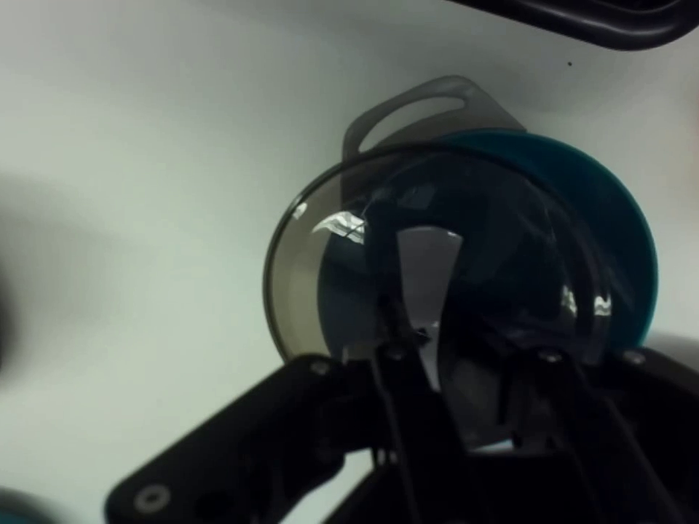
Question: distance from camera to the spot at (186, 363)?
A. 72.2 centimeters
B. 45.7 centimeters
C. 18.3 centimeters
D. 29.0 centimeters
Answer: D

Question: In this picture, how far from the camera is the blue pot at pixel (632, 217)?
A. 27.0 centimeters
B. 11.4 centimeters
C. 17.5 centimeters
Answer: C

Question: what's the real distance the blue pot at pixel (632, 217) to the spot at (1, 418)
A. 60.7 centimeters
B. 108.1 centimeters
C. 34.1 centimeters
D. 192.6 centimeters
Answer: C

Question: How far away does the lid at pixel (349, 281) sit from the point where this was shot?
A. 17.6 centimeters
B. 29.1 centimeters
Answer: A

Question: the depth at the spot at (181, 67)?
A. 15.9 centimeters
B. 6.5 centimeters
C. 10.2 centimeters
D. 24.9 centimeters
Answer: D

